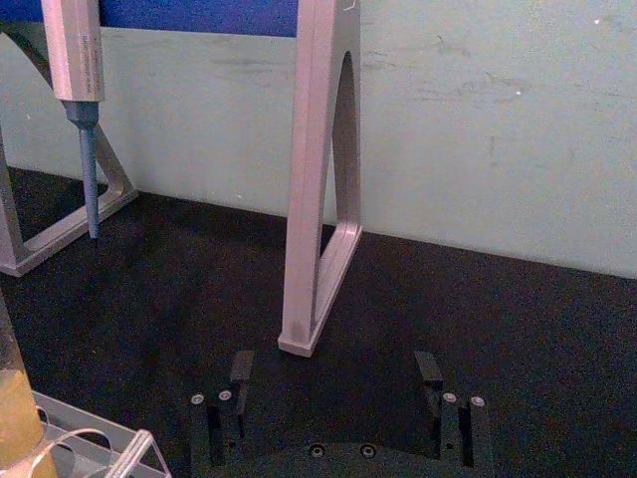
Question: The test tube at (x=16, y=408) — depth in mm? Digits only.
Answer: 170

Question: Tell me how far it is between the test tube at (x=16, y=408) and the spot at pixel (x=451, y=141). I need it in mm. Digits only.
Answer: 347

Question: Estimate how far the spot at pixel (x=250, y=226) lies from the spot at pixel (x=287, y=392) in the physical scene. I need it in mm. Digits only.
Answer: 208

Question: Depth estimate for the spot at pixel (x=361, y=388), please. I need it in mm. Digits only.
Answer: 264

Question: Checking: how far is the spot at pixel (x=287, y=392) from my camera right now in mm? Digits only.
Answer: 261

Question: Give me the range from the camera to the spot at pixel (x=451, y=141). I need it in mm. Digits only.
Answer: 347

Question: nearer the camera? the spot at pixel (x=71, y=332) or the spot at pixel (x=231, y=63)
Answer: spot at pixel (x=71, y=332)

